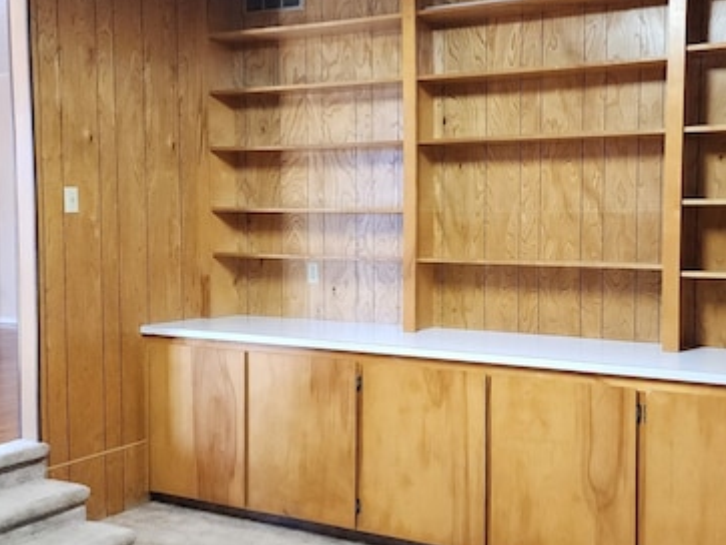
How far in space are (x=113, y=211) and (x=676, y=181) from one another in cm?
236

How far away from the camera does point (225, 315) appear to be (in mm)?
4432

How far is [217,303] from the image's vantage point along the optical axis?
4404mm

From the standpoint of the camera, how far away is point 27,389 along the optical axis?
3681 mm

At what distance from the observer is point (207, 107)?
4.33 m

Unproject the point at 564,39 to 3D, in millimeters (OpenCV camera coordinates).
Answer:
(819, -950, 3508)

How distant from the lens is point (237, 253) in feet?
14.1

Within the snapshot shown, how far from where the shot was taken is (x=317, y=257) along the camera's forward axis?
163 inches

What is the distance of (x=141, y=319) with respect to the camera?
4072 millimetres

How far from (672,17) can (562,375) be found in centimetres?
132

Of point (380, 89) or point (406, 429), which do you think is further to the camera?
point (380, 89)

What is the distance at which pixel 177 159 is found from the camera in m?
4.22

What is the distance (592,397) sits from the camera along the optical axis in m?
2.93

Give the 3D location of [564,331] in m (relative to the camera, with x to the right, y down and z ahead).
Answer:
(0.83, 0.24, 3.57)

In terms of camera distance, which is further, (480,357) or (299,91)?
(299,91)

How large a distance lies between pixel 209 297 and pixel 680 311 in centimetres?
229

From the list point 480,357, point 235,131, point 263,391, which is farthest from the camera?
point 235,131

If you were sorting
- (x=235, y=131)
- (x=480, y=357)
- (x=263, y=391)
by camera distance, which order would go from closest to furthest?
1. (x=480, y=357)
2. (x=263, y=391)
3. (x=235, y=131)

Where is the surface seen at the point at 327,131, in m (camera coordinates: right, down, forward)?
(-0.16, -0.66, 4.17)

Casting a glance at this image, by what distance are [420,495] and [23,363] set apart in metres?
1.69

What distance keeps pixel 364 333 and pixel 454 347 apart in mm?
538

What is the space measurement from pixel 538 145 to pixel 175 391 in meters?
1.91

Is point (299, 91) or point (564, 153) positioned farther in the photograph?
point (299, 91)
